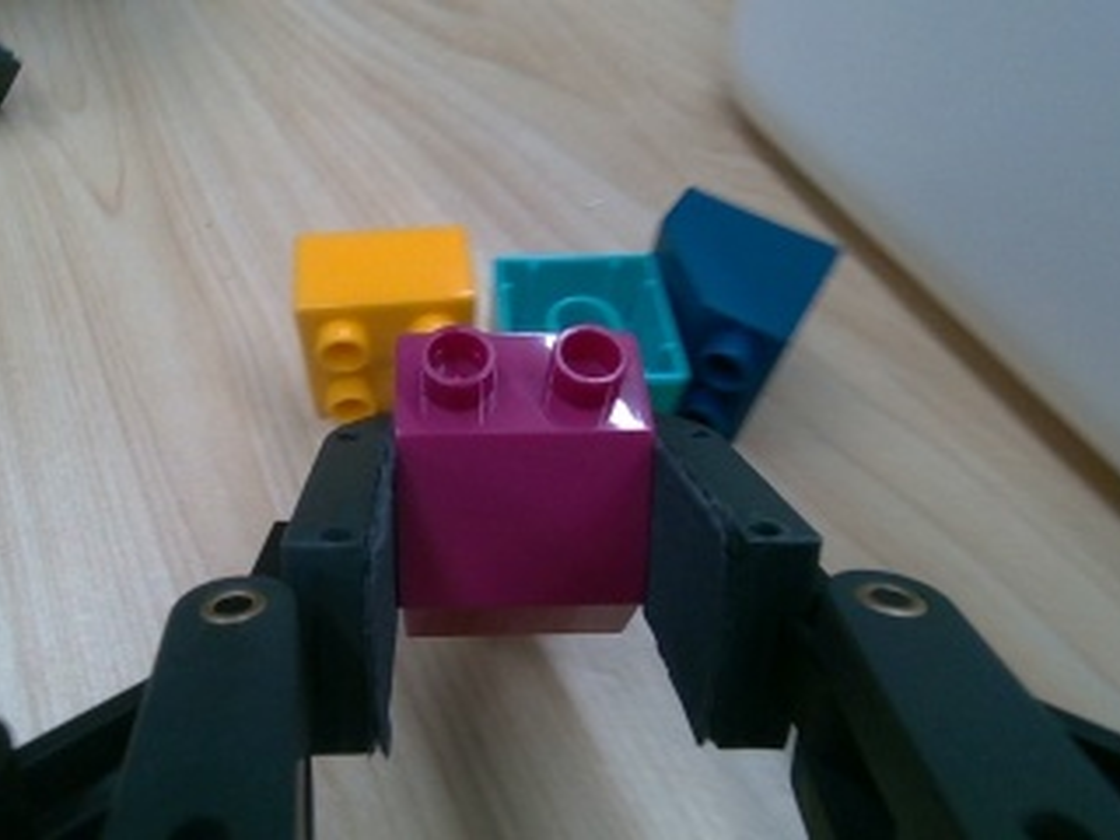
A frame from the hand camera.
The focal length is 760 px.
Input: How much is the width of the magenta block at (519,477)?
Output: It's about 2.9 centimeters across.
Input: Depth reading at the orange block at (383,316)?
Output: It's 13.3 centimeters away.
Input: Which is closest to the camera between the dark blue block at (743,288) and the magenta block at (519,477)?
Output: Closer: the magenta block
